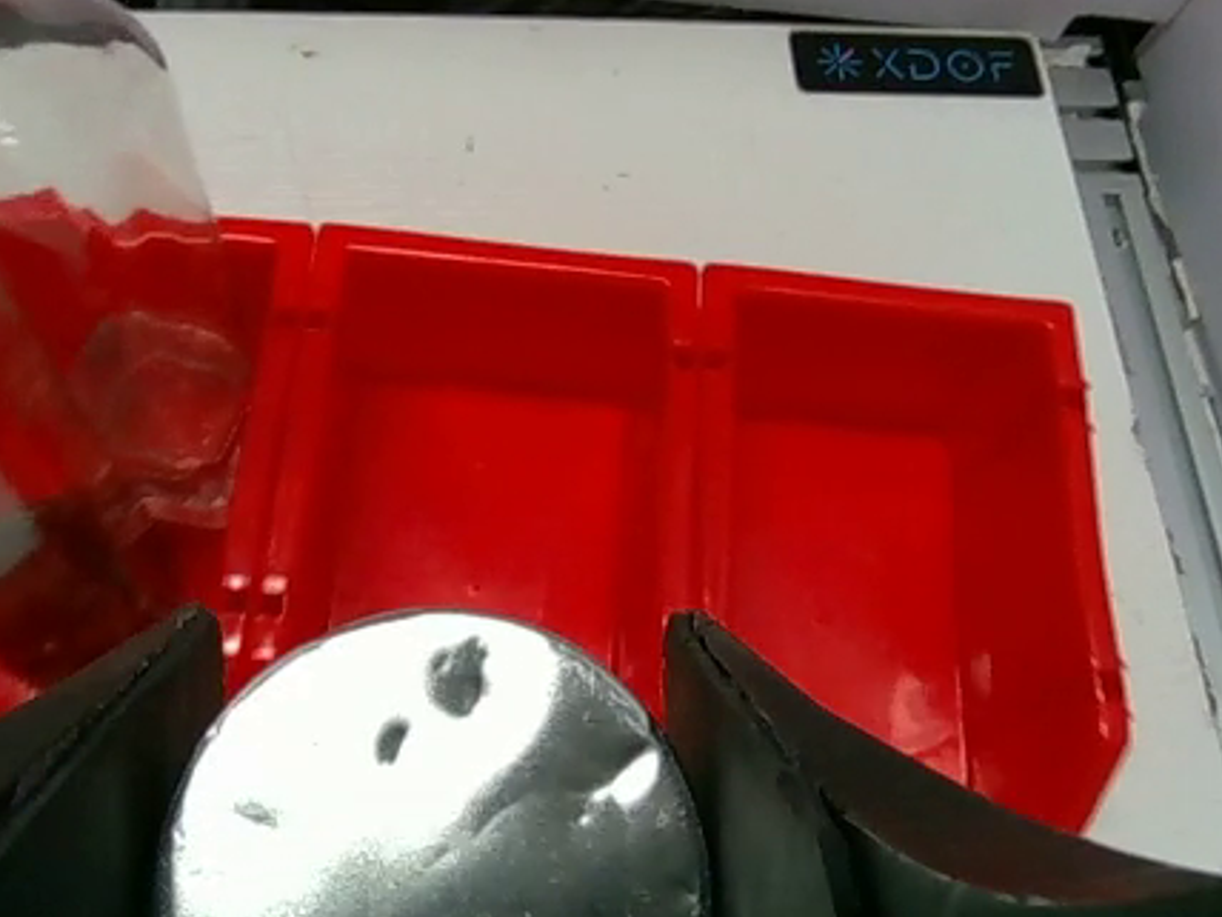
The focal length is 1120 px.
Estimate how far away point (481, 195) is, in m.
0.446
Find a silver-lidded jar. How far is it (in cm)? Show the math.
Position in the image: (429, 909)
Edge pixels: (161, 895), (706, 895)
Size in pixels = 706 − 161 = 545 px
True size ≈ 4.9 cm
Depth = focal length × true size / size in pixels = 1120 × 4.9 / 545 = 10.1 cm
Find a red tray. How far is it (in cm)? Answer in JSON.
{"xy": [578, 444], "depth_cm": 40.6}
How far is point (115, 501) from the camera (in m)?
0.316
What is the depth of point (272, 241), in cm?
34.3
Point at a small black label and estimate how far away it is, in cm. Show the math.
Position in the image: (837, 64)
Edge pixels: (794, 60), (1034, 65)
Size in pixels = √((1034 − 794)² + (65 − 60)²) = 240 px
True size ≈ 10.8 cm
Depth = focal length × true size / size in pixels = 1120 × 10.8 / 240 = 50.4 cm
